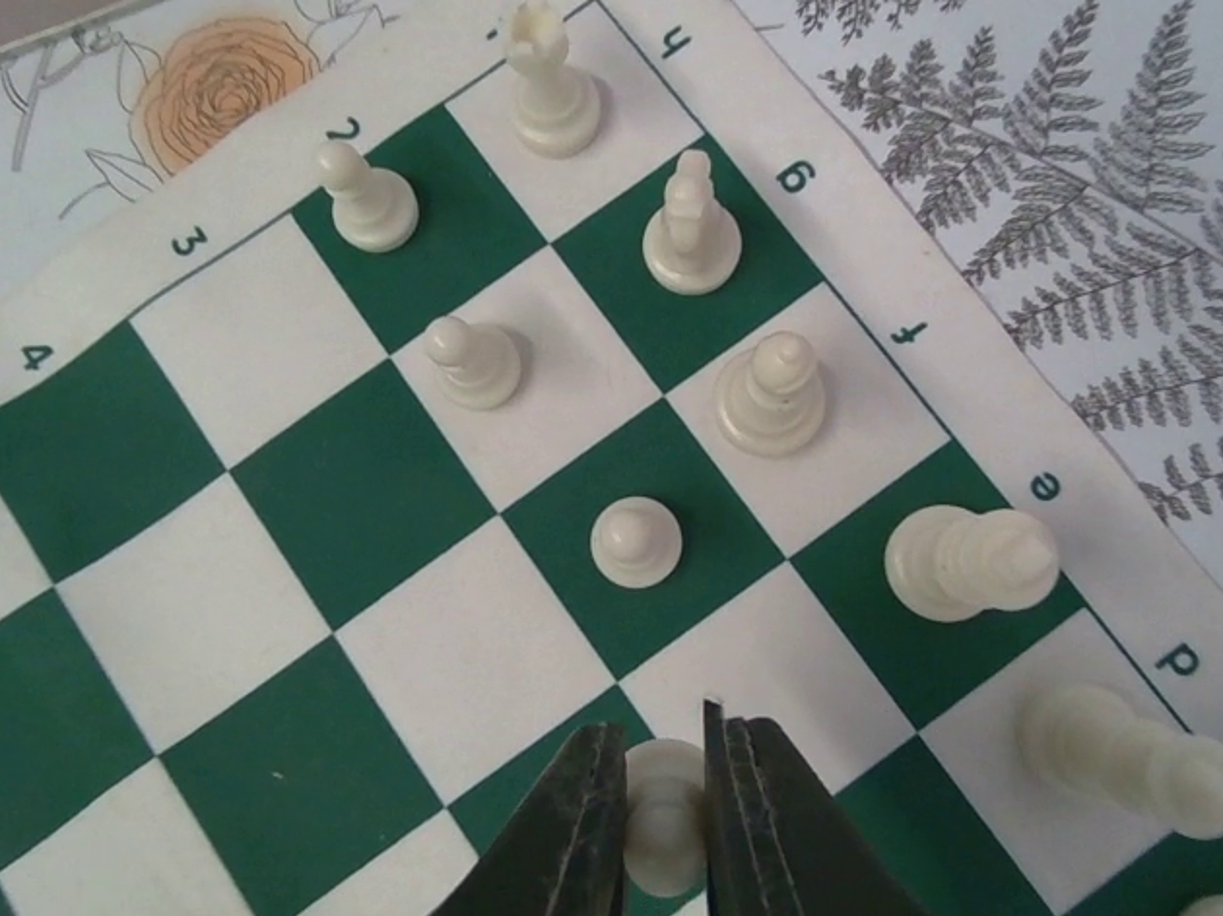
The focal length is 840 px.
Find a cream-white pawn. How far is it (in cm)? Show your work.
Position in the image: (373, 212)
Edges: (319, 176), (412, 231)
Size in pixels = √((412 - 319)² + (231 - 176)²) = 108 px
Real size ≈ 2.0 cm
Distance from the camera = focal length × real size / size in pixels = 840 × 2.0 / 108 = 15.6 cm
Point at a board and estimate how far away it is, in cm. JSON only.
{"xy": [241, 631], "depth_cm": 15.1}
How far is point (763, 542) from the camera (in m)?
0.148
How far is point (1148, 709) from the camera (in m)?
0.141
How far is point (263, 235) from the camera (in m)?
0.162
